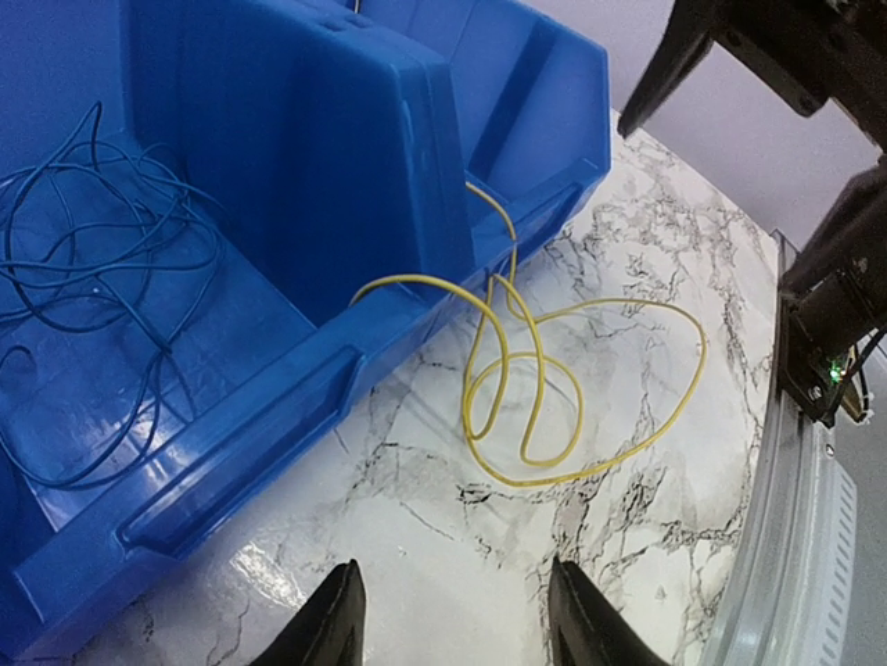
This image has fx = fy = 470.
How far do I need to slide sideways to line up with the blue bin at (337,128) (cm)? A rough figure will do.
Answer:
3 cm to the left
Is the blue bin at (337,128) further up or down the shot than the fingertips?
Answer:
up
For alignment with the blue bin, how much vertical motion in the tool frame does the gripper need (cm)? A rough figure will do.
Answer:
9 cm up
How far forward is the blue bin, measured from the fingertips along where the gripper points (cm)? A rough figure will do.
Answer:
7 cm
